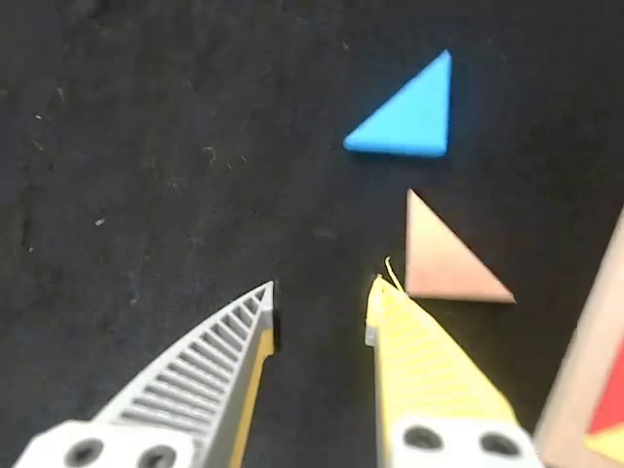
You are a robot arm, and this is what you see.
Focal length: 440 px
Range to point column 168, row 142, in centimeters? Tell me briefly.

Maybe 16.3 cm.

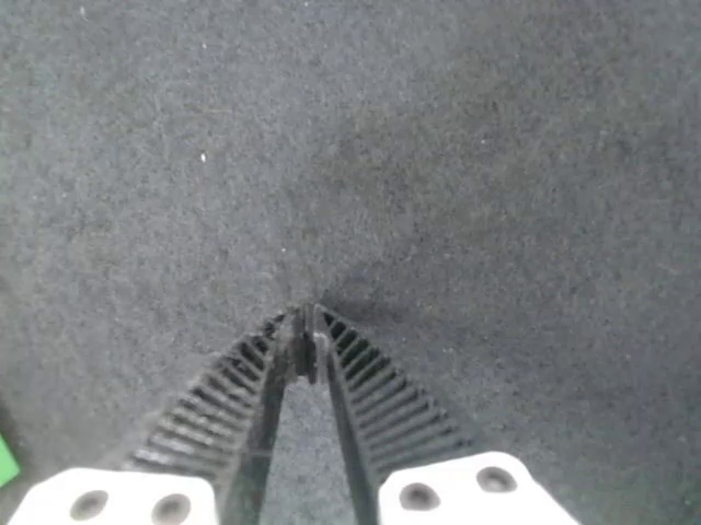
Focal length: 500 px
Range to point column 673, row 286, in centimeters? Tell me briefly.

Maybe 12.1 cm.

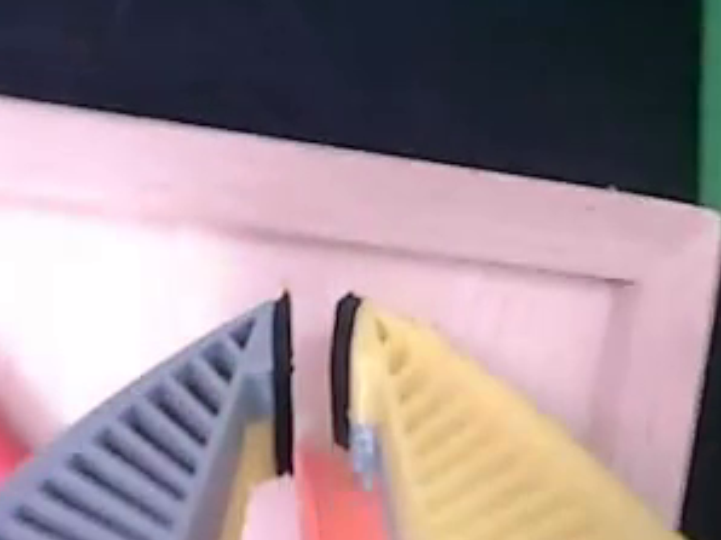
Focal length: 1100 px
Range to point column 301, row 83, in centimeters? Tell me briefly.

Maybe 13.1 cm.

